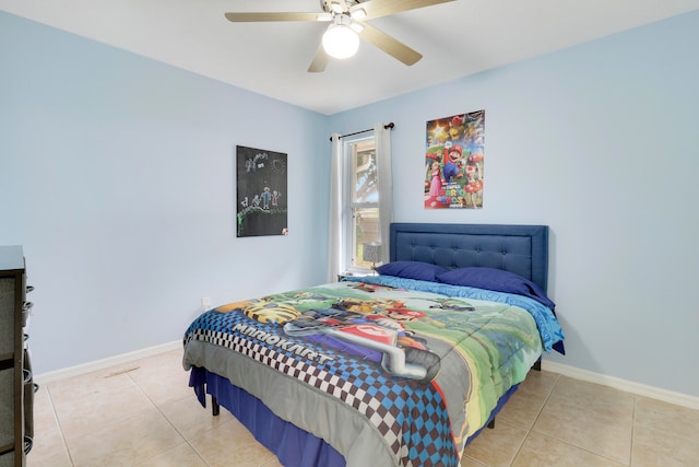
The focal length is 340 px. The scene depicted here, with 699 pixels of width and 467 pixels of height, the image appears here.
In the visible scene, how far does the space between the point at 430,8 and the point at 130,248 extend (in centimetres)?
292

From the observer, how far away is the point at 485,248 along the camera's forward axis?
9.97 feet

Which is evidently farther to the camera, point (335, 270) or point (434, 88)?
point (335, 270)

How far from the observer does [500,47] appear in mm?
2662

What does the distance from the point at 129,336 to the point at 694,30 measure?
4700 millimetres

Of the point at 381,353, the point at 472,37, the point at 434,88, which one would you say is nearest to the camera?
the point at 381,353

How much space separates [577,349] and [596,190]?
4.07 feet

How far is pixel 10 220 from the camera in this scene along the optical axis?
7.67 feet

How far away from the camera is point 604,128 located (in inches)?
99.2

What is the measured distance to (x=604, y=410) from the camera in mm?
2217

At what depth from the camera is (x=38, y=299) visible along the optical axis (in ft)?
8.08

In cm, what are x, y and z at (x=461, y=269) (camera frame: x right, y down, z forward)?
(96, 31, 292)

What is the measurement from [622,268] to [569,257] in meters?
0.33

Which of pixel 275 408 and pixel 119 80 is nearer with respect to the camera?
pixel 275 408

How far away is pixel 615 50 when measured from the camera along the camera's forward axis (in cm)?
247

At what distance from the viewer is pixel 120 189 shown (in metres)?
2.81

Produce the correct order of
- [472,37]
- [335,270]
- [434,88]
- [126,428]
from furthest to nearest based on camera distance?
[335,270] → [434,88] → [472,37] → [126,428]

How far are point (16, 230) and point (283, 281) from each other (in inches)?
93.4

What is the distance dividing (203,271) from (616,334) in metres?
3.54

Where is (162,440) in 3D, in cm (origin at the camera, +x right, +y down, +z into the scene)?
(-105, 116, 192)

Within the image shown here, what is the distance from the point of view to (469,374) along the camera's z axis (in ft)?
4.90

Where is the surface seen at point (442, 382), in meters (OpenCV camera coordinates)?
(0.37, 0.59, 1.36)

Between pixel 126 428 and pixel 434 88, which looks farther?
pixel 434 88
